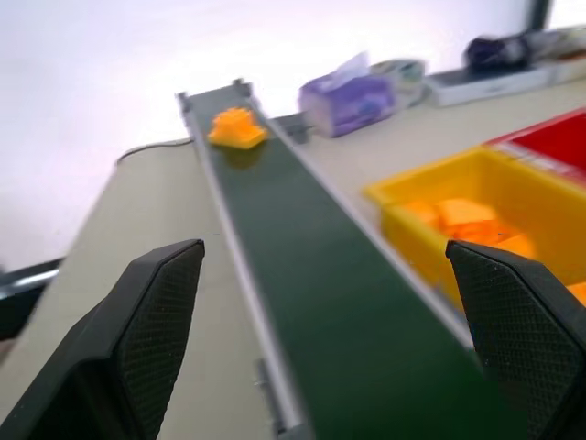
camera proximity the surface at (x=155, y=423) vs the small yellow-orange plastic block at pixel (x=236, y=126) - the surface at (x=155, y=423)
